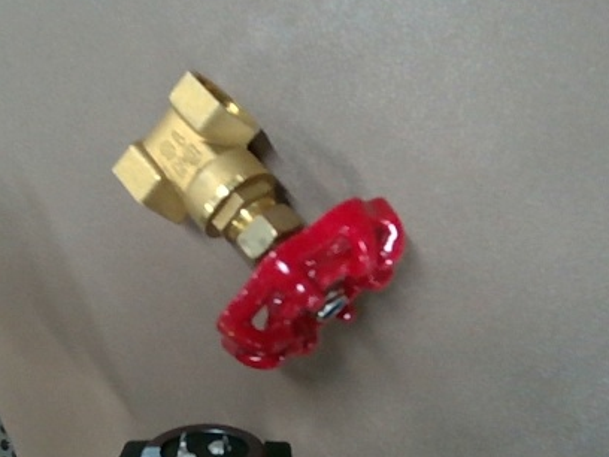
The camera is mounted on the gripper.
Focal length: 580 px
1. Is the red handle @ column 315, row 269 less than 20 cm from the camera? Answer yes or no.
yes
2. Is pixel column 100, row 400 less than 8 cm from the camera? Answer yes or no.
no
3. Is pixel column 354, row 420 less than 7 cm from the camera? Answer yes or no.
no
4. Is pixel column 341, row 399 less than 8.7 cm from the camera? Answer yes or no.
no
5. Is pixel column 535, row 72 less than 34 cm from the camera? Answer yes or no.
yes
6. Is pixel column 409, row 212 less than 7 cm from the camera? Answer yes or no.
no
